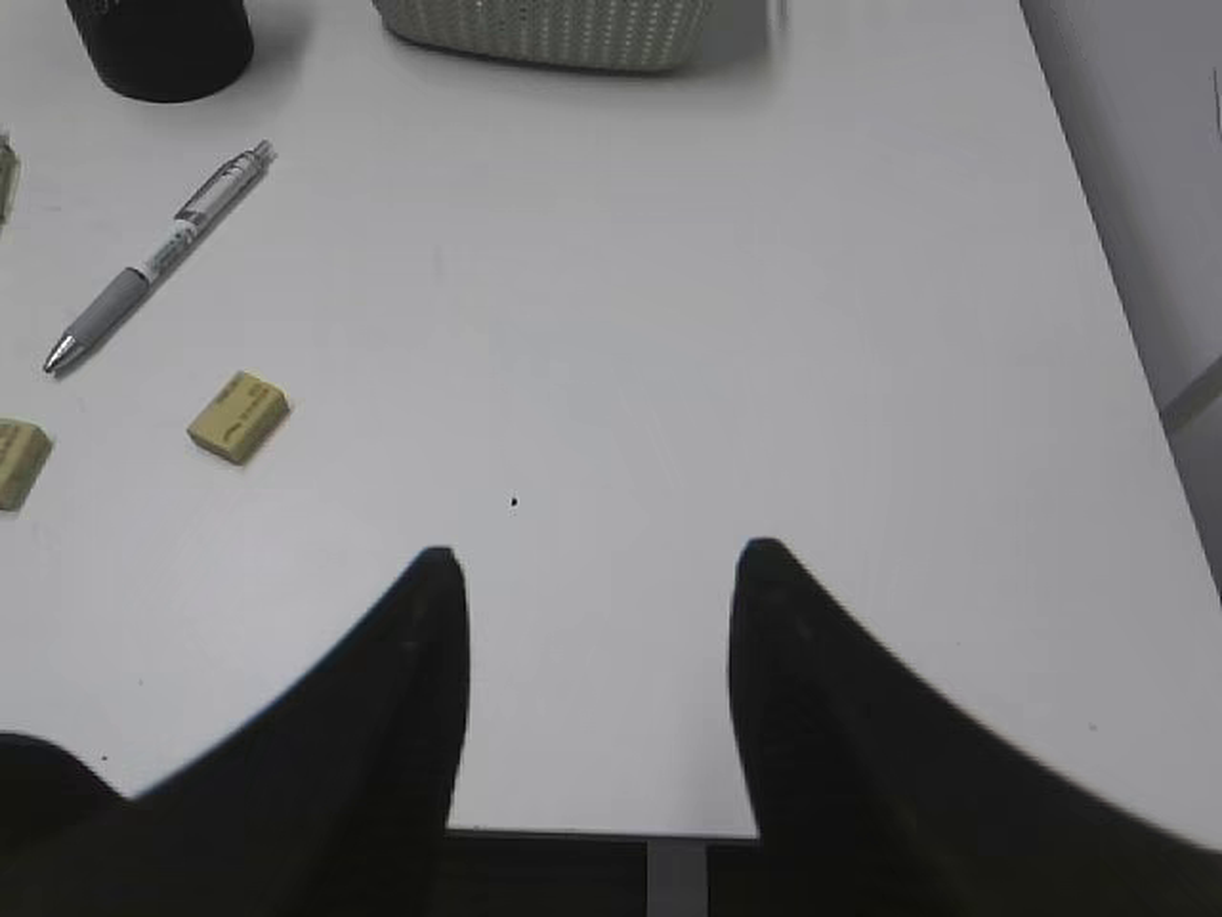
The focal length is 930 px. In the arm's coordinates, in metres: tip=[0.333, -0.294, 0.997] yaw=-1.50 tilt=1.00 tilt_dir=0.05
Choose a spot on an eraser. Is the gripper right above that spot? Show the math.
Eraser: at (239, 419)
Where the gripper would land: (575, 864)
Gap right in the picture ≈ -0.126 m
Gap up in the picture ≈ 0.150 m
Picture right, in the arm's axes = (cos(yaw), sin(yaw)) = (cos(-1.50), sin(-1.50)) = (0.071, -0.997)
Picture up, in the arm's axes = (-sin(yaw), cos(yaw)) = (0.997, 0.071)
Move = gap right × picture right + gap up × picture up = -0.126 × (0.071, -0.997) + 0.150 × (0.997, 0.071) = (0.141, 0.136) m
Target = tip + move = (0.333, -0.294) + (0.141, 0.136) = (0.474, -0.158) m
Length of the move = √(0.141² + 0.136²) = 0.196 m
Lined up (within 0.02 m)? 0.196 ≥ 0.02, so no
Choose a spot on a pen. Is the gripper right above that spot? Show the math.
Pen: at (163, 258)
Where the gripper would land: (575, 864)
Gap right in the picture ≈ -0.171 m
Gap up in the picture ≈ 0.228 m
Picture right, in the arm's axes = (cos(yaw), sin(yaw)) = (cos(-1.50), sin(-1.50)) = (0.071, -0.997)
Picture up, in the arm's axes = (-sin(yaw), cos(yaw)) = (0.997, 0.071)
Move = gap right × picture right + gap up × picture up = -0.171 × (0.071, -0.997) + 0.228 × (0.997, 0.071) = (0.215, 0.187) m
Target = tip + move = (0.333, -0.294) + (0.215, 0.187) = (0.548, -0.107) m
Length of the move = √(0.215² + 0.187²) = 0.285 m
Lined up (within 0.02 m)? 0.285 ≥ 0.02, so no
